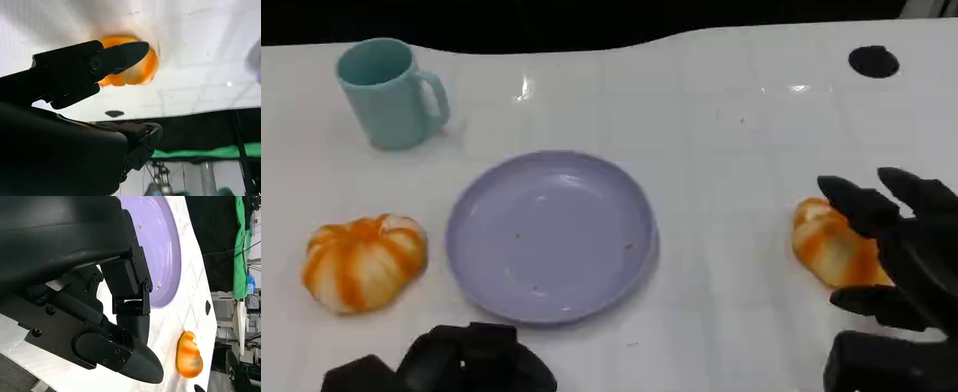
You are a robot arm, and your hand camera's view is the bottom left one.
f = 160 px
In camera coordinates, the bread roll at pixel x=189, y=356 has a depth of thirty-seven centimetres.
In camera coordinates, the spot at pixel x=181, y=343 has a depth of thirty-eight centimetres.
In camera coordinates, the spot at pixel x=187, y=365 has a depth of thirty-six centimetres.
